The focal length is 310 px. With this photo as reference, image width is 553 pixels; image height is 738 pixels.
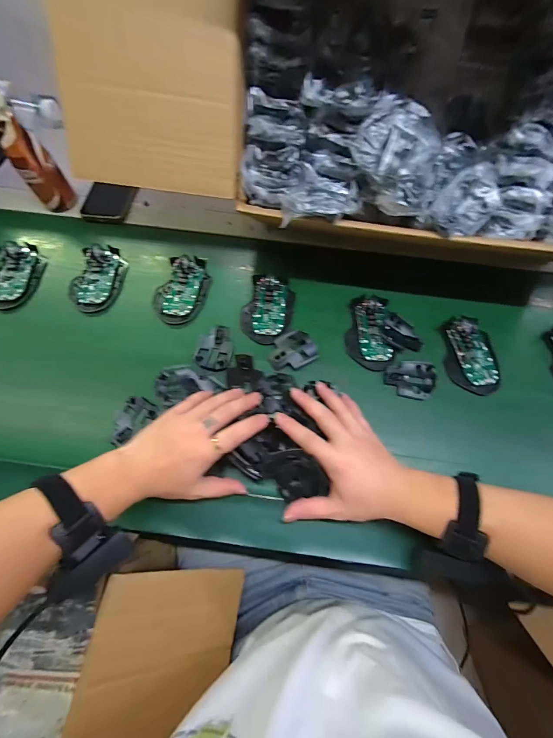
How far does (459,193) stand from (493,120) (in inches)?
4.99

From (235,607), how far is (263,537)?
0.399ft

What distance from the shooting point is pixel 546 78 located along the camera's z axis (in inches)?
12.76

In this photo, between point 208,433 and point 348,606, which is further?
point 348,606

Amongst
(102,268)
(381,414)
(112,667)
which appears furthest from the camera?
(381,414)

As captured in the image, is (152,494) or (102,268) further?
(102,268)

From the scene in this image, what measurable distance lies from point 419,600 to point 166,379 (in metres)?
0.489

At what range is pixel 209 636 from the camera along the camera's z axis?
0.367 m

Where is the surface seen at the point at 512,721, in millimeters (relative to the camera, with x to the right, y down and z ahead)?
(529, 791, 681)

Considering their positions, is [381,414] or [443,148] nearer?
[443,148]

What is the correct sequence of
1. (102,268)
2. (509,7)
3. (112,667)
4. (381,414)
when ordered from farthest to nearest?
(381,414)
(102,268)
(509,7)
(112,667)

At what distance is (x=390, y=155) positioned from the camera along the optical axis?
0.347 meters

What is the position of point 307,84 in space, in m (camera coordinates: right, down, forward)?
(0.033, -0.301, 0.335)

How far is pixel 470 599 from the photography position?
0.767 metres

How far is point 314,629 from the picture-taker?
1.064 ft

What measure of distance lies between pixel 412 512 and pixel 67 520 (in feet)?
1.036

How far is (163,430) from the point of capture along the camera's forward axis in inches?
13.33

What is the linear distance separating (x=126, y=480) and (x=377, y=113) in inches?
18.20

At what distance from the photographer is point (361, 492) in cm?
33.0

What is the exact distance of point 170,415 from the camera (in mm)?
356

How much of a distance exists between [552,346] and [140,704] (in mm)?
661

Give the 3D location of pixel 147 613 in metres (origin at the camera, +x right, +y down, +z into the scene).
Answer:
(-0.136, 0.260, 0.332)

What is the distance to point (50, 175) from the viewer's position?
1.636 feet
